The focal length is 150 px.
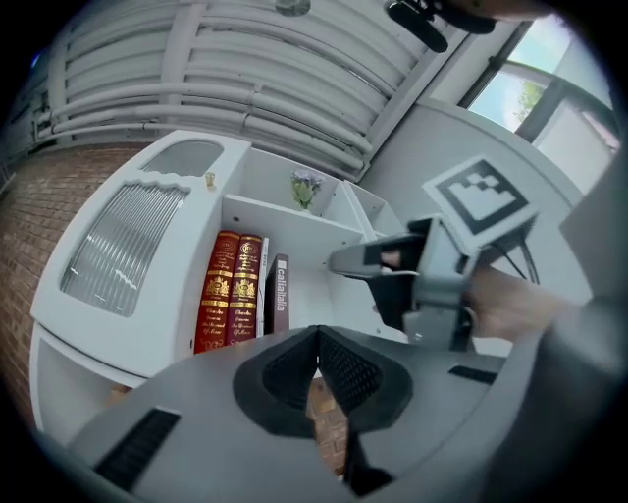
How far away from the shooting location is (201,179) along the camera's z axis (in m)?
0.247

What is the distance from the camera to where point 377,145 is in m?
1.133

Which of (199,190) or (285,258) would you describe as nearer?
(199,190)

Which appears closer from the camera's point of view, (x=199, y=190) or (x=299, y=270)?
(x=199, y=190)

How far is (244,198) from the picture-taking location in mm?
298

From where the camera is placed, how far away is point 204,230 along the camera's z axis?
0.661 ft

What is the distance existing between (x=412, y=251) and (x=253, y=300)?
26.0cm

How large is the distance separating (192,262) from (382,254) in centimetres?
23.0

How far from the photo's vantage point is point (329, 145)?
3.252 feet

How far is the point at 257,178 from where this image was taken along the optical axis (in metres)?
0.530

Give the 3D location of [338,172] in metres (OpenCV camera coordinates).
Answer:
(0.201, -0.691, 1.191)

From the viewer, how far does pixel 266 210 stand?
0.321m

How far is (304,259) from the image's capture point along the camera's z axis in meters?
0.501

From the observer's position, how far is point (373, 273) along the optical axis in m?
0.118

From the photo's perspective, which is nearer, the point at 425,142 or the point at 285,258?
the point at 285,258

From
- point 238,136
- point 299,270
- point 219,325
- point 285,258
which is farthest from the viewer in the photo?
point 238,136

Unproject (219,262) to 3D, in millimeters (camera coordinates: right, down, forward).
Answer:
(-188, 22, 262)

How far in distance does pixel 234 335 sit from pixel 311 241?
30.5cm

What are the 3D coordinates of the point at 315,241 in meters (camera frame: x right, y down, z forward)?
(0.001, -0.031, 0.432)

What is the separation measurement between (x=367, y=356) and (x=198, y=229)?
0.257m

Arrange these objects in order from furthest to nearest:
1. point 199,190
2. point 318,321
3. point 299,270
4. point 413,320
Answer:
1. point 299,270
2. point 318,321
3. point 199,190
4. point 413,320

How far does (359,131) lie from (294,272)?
1.539 metres

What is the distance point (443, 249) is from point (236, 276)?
1.002 ft
